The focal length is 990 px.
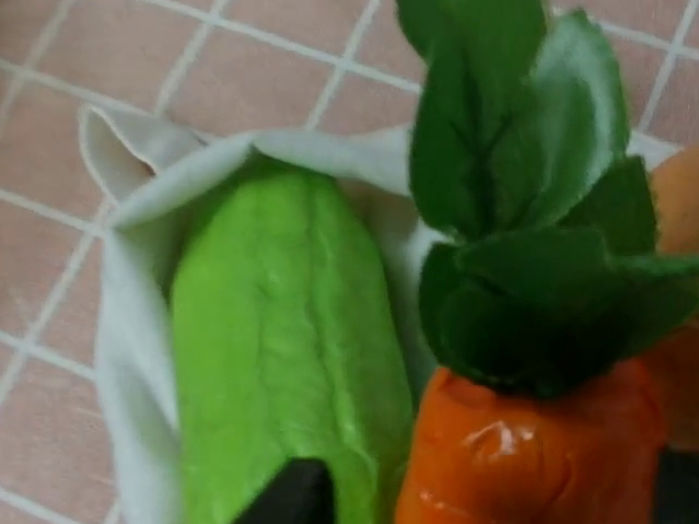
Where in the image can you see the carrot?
[524,505]

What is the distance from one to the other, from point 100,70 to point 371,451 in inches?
6.97

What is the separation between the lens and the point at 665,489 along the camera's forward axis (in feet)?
0.339

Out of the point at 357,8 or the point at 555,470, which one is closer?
the point at 555,470

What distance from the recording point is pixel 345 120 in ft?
0.961

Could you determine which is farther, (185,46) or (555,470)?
(185,46)

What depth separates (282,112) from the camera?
0.299m

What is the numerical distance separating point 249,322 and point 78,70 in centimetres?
14.3

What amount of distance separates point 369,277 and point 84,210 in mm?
116

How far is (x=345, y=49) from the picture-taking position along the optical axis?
301mm

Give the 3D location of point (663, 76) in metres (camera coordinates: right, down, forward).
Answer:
(0.091, -0.054, 0.280)

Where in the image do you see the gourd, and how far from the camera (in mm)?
(283, 353), 204 mm

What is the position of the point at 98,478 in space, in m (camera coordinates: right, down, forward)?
(-0.067, 0.059, 0.278)

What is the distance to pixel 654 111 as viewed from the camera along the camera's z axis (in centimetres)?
27.8

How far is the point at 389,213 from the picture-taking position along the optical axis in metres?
0.240

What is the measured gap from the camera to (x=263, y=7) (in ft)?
1.024

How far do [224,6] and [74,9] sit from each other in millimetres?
48

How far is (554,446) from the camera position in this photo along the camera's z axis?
14.1cm
